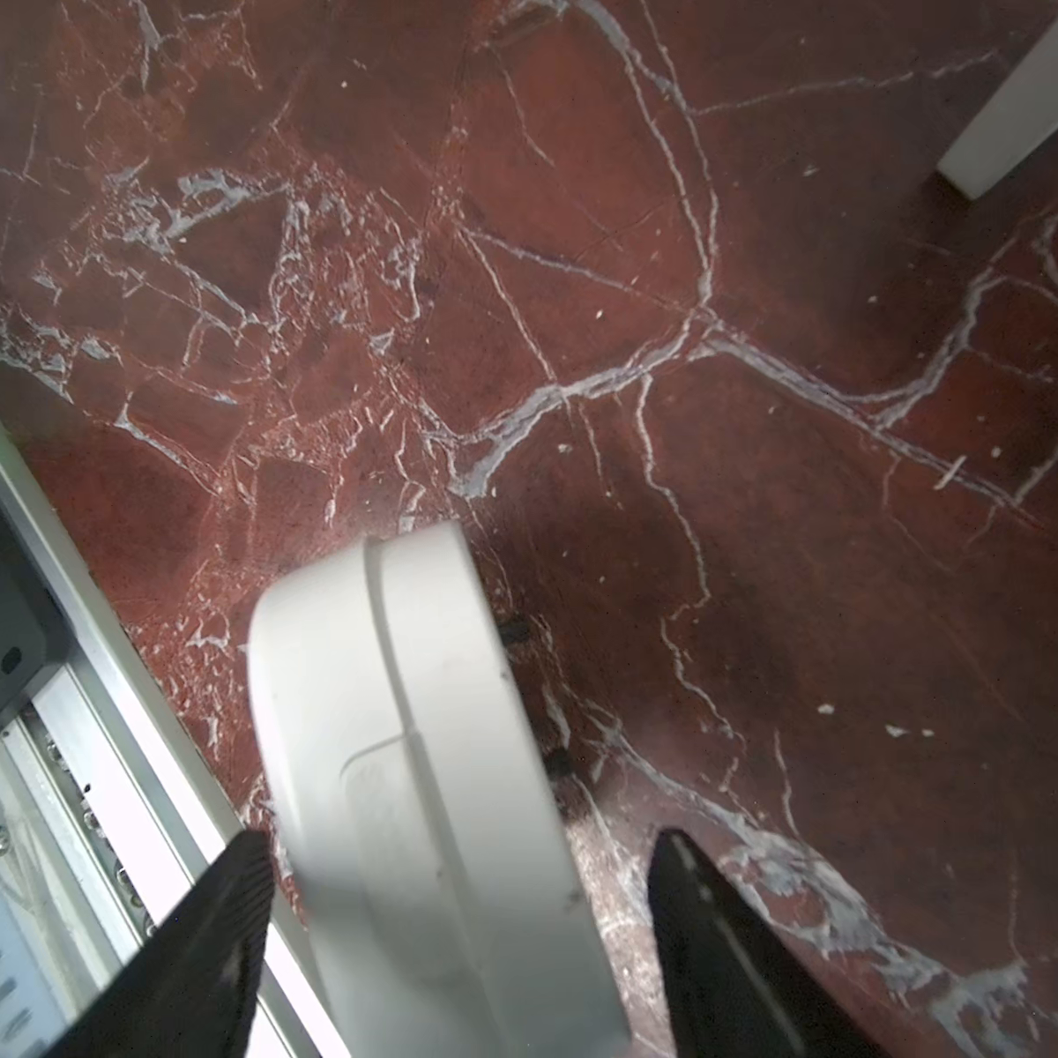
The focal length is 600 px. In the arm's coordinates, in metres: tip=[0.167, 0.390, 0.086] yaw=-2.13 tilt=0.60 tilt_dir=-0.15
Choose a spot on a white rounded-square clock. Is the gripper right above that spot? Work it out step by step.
White rounded-square clock: at (414, 733)
Going straight down, the gripper lands at: (460, 860)
Gap right in the picture ≈ -0.003 m
Gap up in the picture ≈ 0.022 m
Picture right, in the arm's axes = (cos(yaw), sin(yaw)) = (cos(-2.13), sin(-2.13)) = (-0.531, -0.848)
Picture up, in the arm's axes = (-sin(yaw), cos(yaw)) = (0.848, -0.531)
Move = gap right · picture right + gap up · picture up = -0.003 · (-0.531, -0.848) + 0.022 · (0.848, -0.531) = (0.020, -0.009) m
Goal = tip + move = (0.167, 0.390) + (0.020, -0.009) = (0.187, 0.381) m
Distance to move = √(0.020² + (-0.009)²) = 0.022 m
Lined up (within 0.02 m)? 0.022 ≥ 0.02, so no
